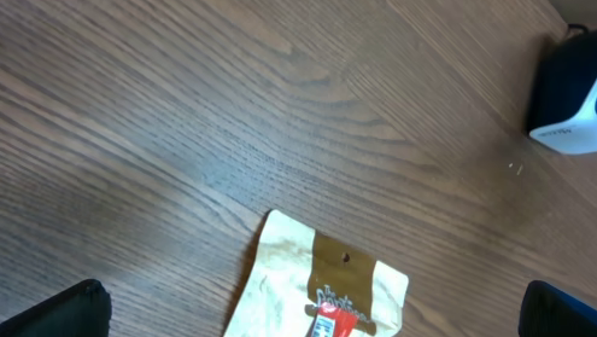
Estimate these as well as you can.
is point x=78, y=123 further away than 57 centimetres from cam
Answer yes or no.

No.

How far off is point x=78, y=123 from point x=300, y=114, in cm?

14.8 centimetres or so.

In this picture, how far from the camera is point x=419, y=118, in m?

It's about 0.354 metres away.

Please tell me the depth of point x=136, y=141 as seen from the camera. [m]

Somewhere near 0.249 metres.

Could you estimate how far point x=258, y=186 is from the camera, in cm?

Close to 28.6 centimetres.

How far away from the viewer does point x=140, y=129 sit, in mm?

Point x=140, y=129 sits about 249 millimetres away.

